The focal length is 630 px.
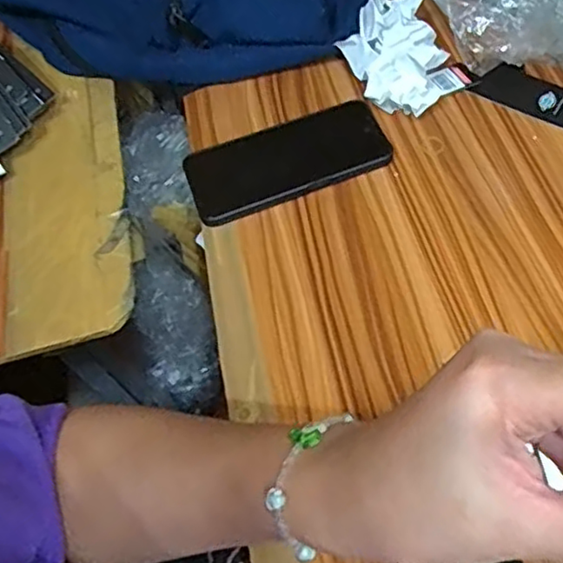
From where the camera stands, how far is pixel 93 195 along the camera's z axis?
551mm

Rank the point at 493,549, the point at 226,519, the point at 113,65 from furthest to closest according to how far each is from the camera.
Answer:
the point at 113,65 → the point at 226,519 → the point at 493,549

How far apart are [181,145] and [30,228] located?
0.140m

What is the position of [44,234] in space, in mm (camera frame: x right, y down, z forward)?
(-190, -42, 546)

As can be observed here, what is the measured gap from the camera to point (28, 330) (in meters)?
0.505

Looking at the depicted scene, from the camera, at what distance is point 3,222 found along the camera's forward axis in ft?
1.833

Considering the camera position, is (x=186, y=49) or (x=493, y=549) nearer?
(x=493, y=549)

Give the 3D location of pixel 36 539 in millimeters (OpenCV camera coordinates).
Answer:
(-104, 110, 309)

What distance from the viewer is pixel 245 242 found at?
515 millimetres

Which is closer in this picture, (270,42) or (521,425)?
(521,425)

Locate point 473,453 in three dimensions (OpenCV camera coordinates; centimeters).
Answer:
(5.7, 5.0, 18.9)

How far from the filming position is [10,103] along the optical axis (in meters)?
0.583

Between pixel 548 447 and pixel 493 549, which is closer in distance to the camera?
pixel 493 549

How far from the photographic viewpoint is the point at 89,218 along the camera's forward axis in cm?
54.0

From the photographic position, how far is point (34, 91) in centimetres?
59.8

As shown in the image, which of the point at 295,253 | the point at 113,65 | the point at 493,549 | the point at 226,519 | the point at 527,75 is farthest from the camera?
the point at 113,65

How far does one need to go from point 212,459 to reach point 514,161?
0.371 metres

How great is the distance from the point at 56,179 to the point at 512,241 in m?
0.391

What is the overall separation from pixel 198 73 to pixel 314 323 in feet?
0.950

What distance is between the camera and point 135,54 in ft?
2.000

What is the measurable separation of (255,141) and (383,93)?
12.2 centimetres

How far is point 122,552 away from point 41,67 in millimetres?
506

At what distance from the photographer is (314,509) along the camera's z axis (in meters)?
0.234
